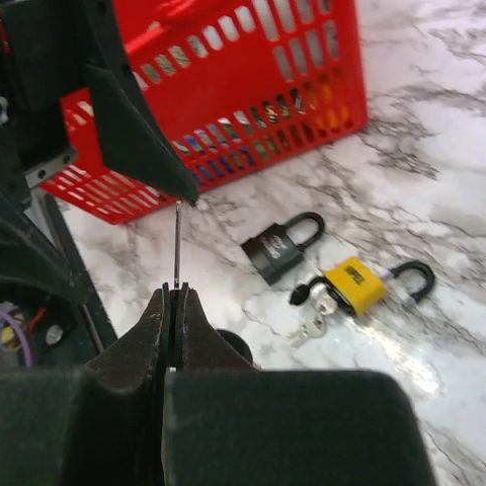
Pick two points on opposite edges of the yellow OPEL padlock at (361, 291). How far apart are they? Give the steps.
Actual span ≈ 4.5 cm
Opposite edges: (361, 315), (363, 265)
Span in pixels = √((363 - 361)² + (315 - 265)²) = 50 px
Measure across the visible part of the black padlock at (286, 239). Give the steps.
Actual span ≈ 5.0 cm
Opposite edges: (275, 224), (302, 261)
Span in pixels = √((302 - 275)² + (261 - 224)²) = 46 px
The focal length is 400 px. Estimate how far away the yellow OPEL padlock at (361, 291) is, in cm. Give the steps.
Depth = focal length · actual span / span in pixels = 400 · 4.5 / 50 = 36.0 cm
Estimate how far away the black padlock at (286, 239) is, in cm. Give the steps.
Depth = focal length · actual span / span in pixels = 400 · 5.0 / 46 = 43.5 cm
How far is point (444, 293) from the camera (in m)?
0.334
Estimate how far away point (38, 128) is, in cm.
23.4
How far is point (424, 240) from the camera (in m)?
0.364
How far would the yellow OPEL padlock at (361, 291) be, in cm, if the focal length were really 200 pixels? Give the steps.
Depth = focal length · actual span / span in pixels = 200 · 4.5 / 50 = 18.0 cm
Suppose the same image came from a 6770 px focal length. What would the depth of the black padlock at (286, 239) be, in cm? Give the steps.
Depth = focal length · actual span / span in pixels = 6770 · 5.0 / 46 = 735.9 cm
